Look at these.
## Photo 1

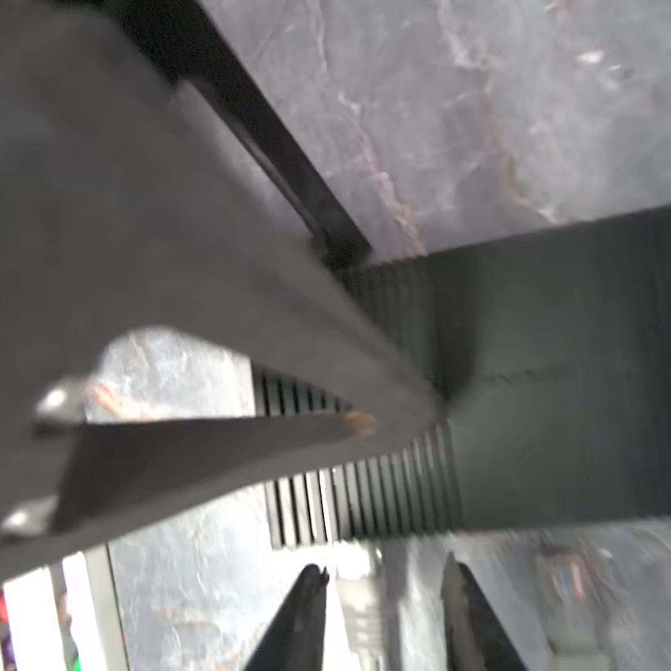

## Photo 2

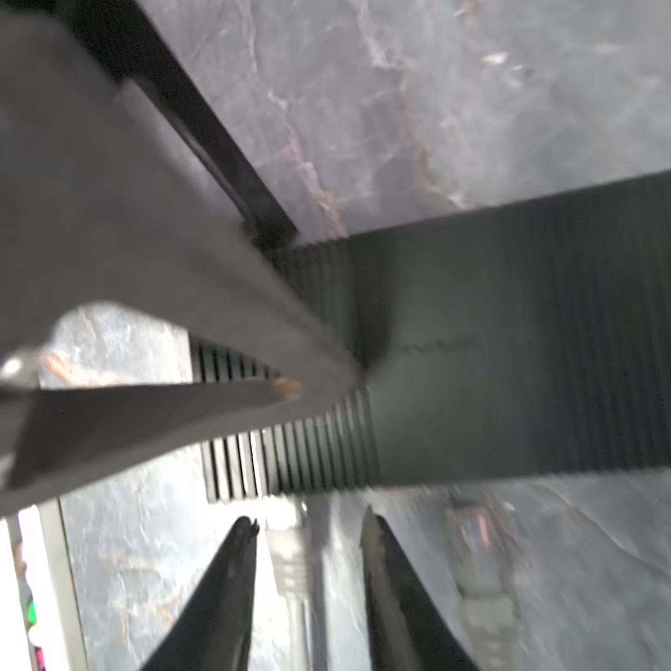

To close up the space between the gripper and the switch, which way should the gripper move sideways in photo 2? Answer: Right.
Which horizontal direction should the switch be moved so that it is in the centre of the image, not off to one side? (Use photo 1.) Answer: Left.
